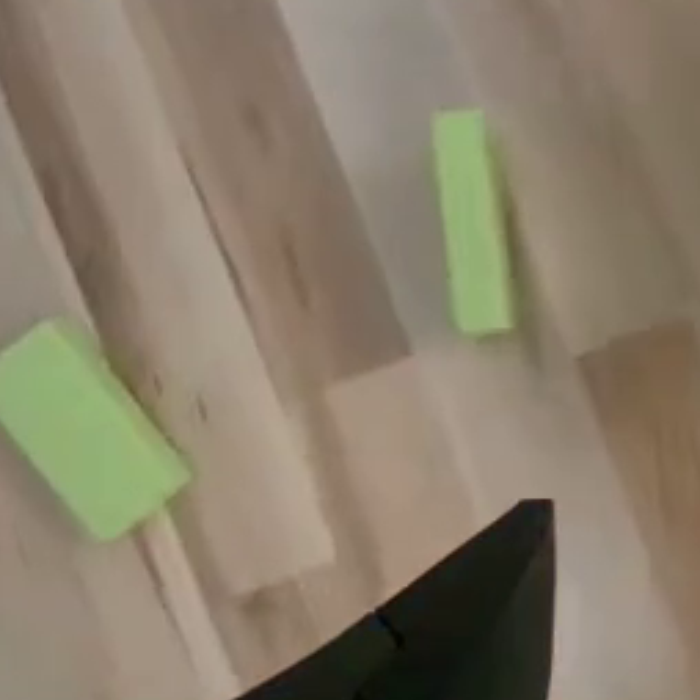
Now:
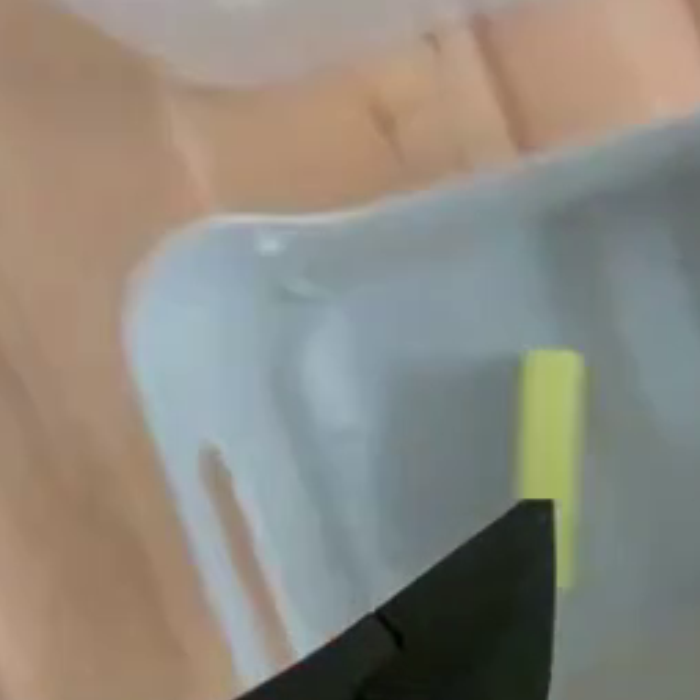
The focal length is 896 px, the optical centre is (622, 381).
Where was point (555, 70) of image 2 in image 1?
out of view
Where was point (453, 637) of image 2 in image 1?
on the gripper
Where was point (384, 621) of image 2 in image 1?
on the gripper
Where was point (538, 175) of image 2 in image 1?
out of view
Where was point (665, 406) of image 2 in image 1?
out of view
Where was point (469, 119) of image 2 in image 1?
out of view
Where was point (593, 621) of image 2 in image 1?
out of view
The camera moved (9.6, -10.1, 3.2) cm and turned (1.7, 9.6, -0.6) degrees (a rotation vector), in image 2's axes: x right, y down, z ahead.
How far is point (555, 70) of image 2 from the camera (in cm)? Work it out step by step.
Match in image 1: out of view, so can't triangulate
Estimated depth ≈ 26.4 cm
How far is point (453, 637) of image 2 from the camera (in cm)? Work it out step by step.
Match in image 1: it moves with the camera, so can't triangulate
Estimated depth ≈ 7.0 cm
